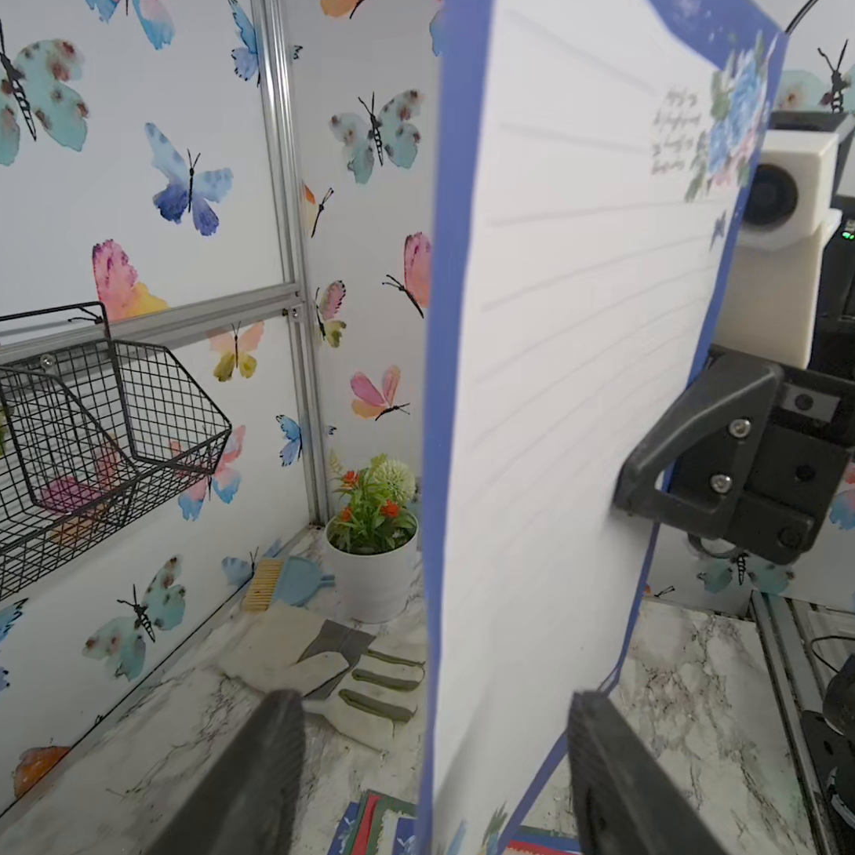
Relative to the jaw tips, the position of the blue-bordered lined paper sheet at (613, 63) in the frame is higher.
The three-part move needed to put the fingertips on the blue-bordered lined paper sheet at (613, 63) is 26 mm to the right, 95 mm up and 24 mm forward.
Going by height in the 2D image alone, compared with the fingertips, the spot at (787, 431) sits higher.
